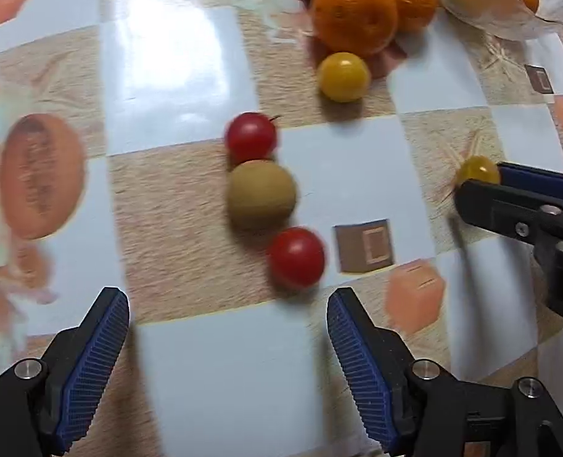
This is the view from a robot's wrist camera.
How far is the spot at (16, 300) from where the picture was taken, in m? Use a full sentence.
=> From the viewpoint of this photo, the spot at (16, 300) is 0.121 meters away.
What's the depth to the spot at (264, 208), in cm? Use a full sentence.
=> In this image, the depth of the spot at (264, 208) is roughly 12.7 centimeters.
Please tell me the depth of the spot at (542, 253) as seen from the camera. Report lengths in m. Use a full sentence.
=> The spot at (542, 253) is at a depth of 0.101 meters.
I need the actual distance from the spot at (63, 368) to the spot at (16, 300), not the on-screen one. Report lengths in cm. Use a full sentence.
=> The Euclidean distance from the spot at (63, 368) to the spot at (16, 300) measures 7.1 centimeters.
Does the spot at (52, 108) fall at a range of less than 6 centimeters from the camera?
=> No
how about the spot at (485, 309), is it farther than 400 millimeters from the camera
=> No
